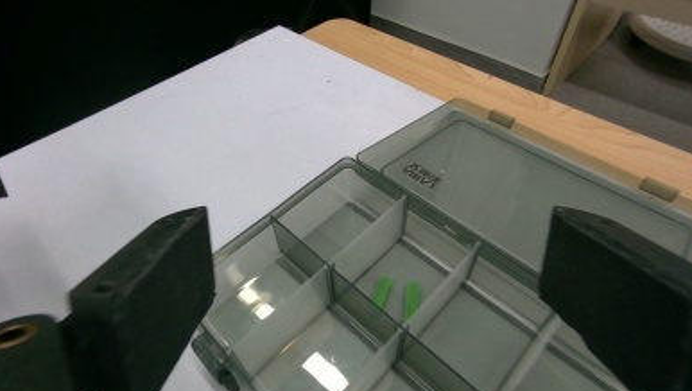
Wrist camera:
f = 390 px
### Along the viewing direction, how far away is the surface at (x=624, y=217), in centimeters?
The camera is separated from the surface at (x=624, y=217) by 25.5cm.

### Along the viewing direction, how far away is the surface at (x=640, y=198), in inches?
The z-distance from the camera to the surface at (x=640, y=198) is 10.3in.

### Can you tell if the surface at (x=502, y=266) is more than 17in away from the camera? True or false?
False.

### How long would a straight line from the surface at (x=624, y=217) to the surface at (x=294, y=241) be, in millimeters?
The 3D distance between the surface at (x=624, y=217) and the surface at (x=294, y=241) comes to 215mm.

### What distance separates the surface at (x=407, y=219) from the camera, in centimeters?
Seen from the camera, the surface at (x=407, y=219) lies at a depth of 26.2cm.

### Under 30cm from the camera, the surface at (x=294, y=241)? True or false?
True.

